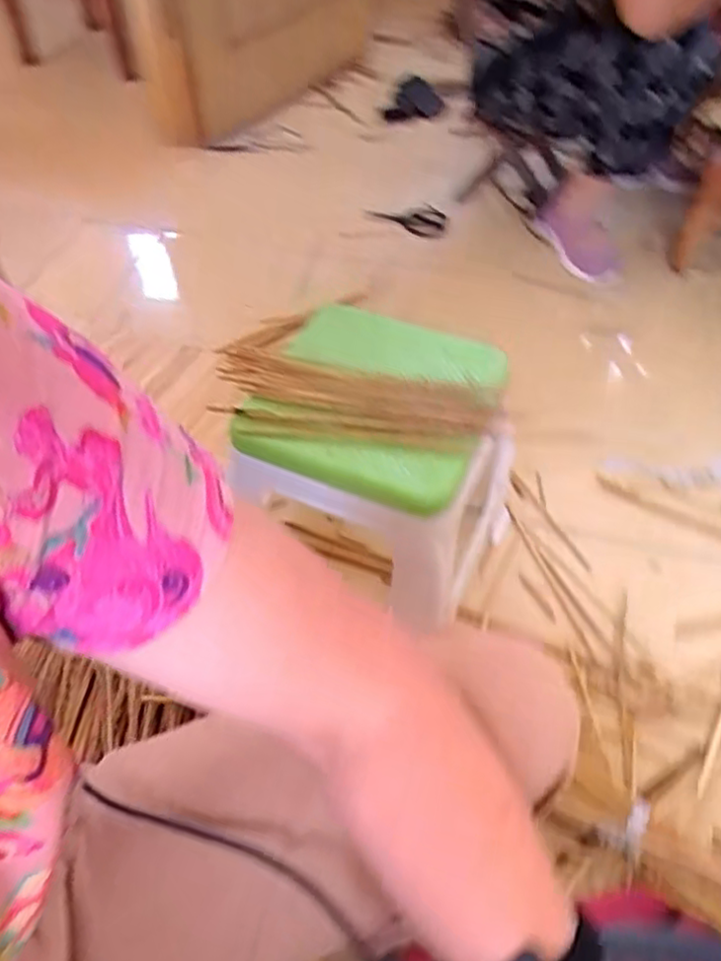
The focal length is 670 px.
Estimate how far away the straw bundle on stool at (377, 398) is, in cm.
69.5
